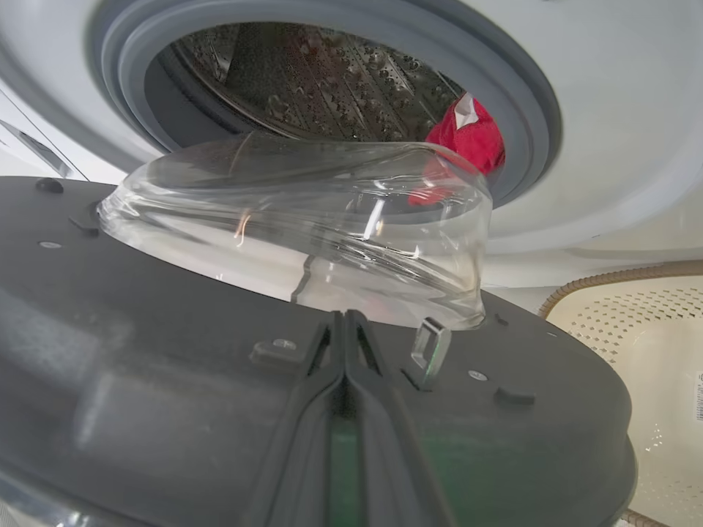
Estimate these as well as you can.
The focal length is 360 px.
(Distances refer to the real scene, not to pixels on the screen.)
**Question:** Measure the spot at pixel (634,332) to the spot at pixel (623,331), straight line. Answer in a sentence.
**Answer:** The estimated distance from the spot at pixel (623,331) to the spot at pixel (634,332) is 0.012m.

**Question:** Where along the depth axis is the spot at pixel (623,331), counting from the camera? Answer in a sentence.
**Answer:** The camera sees the spot at pixel (623,331) at a depth of 0.396m.

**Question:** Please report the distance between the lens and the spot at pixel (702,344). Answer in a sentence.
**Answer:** The spot at pixel (702,344) lies at roughly 0.393m from the camera.

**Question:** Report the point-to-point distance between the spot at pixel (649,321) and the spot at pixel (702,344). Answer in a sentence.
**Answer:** From the spot at pixel (649,321) to the spot at pixel (702,344) it is 0.069m.

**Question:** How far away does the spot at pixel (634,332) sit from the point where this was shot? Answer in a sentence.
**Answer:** The image puts the spot at pixel (634,332) at a depth of 0.395m.

